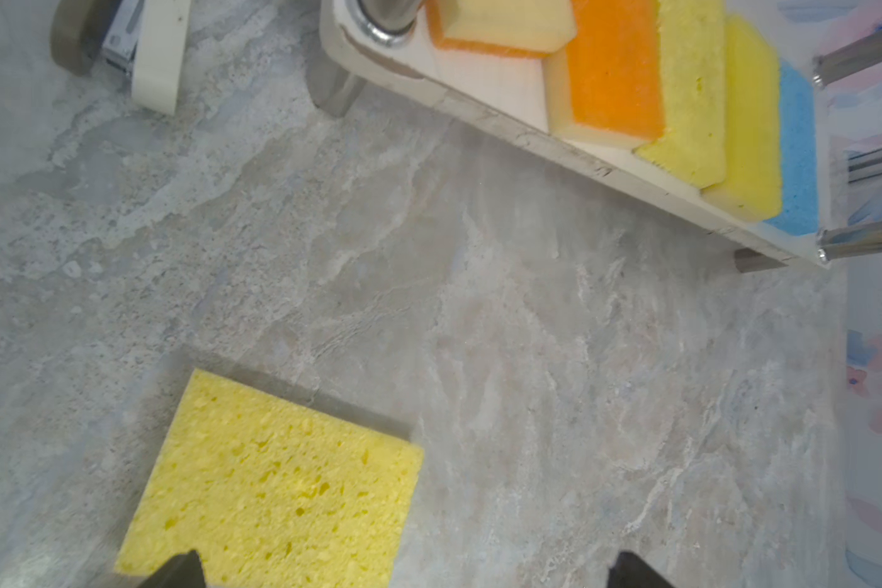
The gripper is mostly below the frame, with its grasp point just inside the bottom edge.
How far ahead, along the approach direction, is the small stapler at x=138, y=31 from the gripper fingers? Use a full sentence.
The small stapler at x=138, y=31 lies ahead of the gripper tips, along the gripper axis, by 14 centimetres.
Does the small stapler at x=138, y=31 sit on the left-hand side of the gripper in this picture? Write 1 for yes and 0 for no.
1
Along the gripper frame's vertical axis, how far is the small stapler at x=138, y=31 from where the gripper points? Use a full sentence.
In the tool frame, the vertical correction needed to align with the small stapler at x=138, y=31 is 11 centimetres up.
